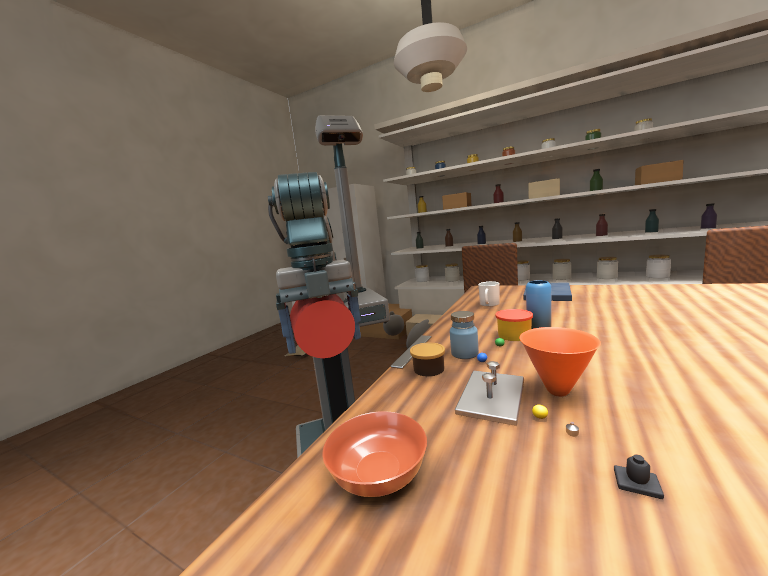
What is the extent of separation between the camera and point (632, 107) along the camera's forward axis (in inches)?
111.02

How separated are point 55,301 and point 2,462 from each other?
1116 millimetres

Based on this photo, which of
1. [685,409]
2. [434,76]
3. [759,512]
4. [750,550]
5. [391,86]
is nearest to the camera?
[750,550]

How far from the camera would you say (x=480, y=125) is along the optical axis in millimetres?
3279

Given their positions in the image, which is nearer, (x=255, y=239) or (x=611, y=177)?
(x=611, y=177)

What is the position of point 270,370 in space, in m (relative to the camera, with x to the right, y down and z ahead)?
(-1.043, 0.758, 2.871)

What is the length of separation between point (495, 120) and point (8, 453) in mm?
4667

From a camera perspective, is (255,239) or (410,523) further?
(255,239)

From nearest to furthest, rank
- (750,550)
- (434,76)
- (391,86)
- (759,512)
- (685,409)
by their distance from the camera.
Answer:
(750,550) < (759,512) < (685,409) < (434,76) < (391,86)

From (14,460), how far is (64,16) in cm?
330.3

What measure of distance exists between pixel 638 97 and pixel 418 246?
7.878ft

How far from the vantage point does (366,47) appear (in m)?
3.493

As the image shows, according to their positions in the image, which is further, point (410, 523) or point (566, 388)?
point (566, 388)

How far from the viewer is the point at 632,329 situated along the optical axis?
3.197ft

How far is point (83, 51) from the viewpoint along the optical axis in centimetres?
259.7

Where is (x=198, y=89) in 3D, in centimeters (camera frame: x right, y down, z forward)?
(-204.5, -218.8, 344.3)

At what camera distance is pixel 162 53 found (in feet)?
10.255

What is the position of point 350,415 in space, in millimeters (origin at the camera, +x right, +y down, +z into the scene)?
(-74, 281, 688)

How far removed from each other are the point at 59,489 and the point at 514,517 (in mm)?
2400

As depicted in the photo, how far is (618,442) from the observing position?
0.526m

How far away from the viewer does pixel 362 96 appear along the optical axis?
4023mm

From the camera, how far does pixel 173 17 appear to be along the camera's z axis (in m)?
2.718

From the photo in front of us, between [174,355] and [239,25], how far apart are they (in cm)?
325.5
